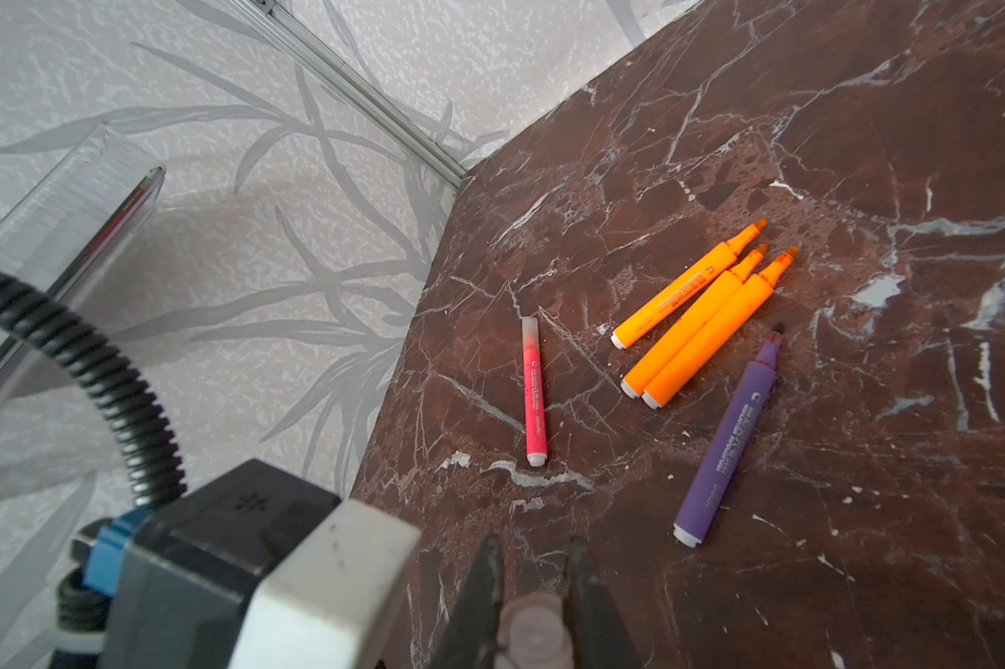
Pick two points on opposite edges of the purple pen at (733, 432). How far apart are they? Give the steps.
Actual size ≈ 12.2 cm
Opposite edges: (683, 543), (782, 326)
Size in the image = √((782 - 683)² + (543 - 326)²) = 239 px
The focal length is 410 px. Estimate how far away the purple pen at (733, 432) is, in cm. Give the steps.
Depth = focal length × actual size / size in the image = 410 × 12.2 / 239 = 20.9 cm
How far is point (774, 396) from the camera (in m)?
0.221
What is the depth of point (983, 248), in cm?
18.5
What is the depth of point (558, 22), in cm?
52.8
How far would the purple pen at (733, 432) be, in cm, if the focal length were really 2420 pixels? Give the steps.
Depth = focal length × actual size / size in the image = 2420 × 12.2 / 239 = 123.5 cm
